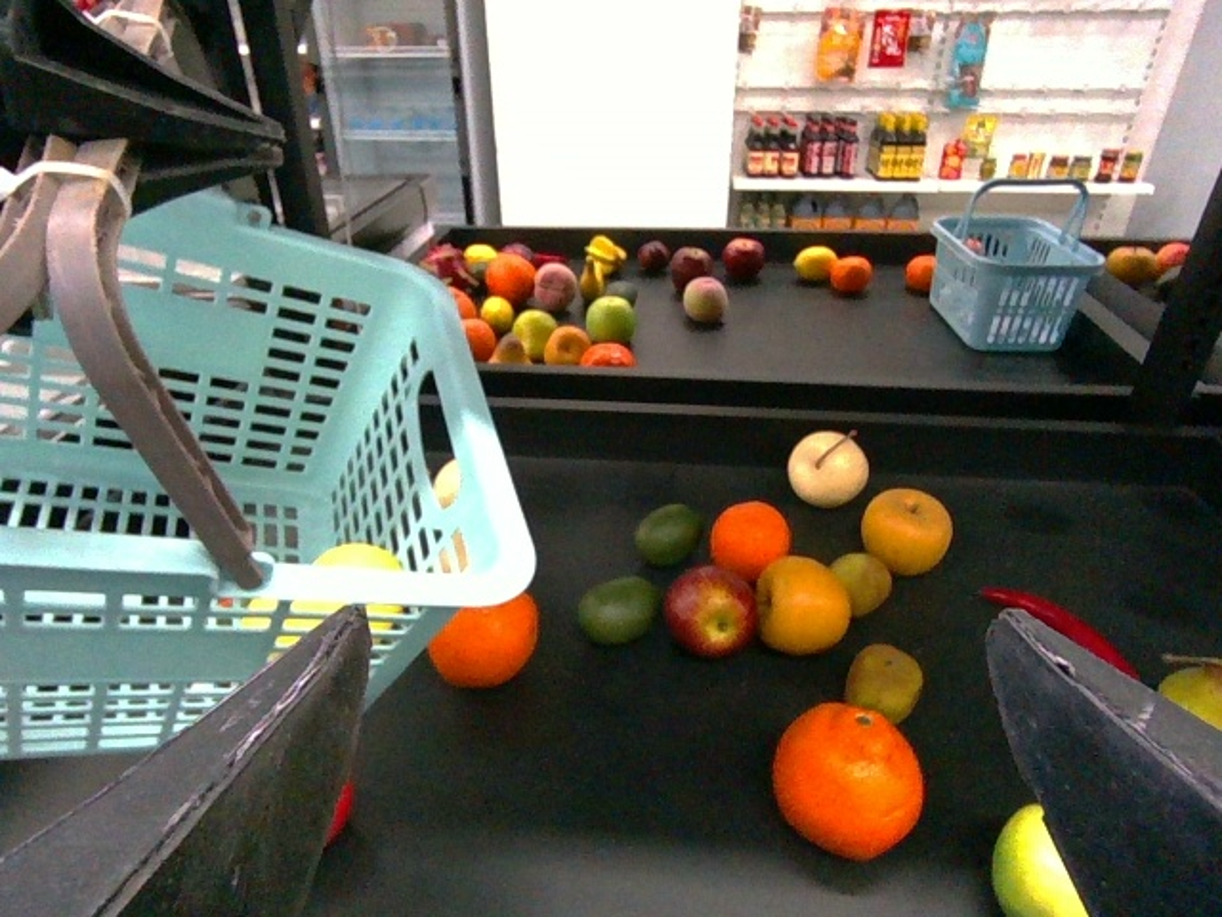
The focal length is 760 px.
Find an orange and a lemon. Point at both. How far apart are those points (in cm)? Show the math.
Orange: at (846, 768), depth ≈ 47.2 cm
Lemon: at (816, 258), depth ≈ 150.8 cm
Gap across the image ≈ 65.8 cm
Depth gap = 150.8 − 47.2 = 103.6 cm
Distance = √(gap across the image² + depth gap²) = √(65.8² + 103.6²) = 122.7 cm
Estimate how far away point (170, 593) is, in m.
0.264
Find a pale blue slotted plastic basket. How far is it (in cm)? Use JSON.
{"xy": [298, 348], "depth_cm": 49.4}
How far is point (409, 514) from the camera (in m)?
0.443
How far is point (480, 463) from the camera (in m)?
0.391
